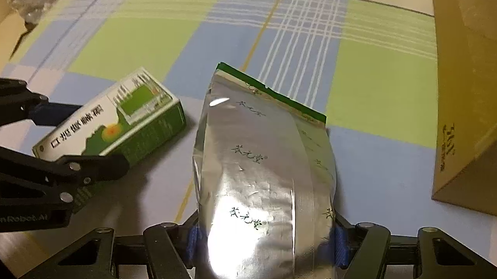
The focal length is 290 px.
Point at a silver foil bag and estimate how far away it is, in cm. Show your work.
Location: (263, 160)
Opposite edges: (194, 180), (335, 180)
Apparent size = 335 - 194 = 141 px
True size ≈ 6.0 cm
Depth = focal length * true size / apparent size = 290 * 6.0 / 141 = 12.3 cm
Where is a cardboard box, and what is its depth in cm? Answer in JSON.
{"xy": [135, 116], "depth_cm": 19.0}
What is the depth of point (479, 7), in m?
0.130
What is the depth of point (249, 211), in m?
0.107
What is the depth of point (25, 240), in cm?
18.7
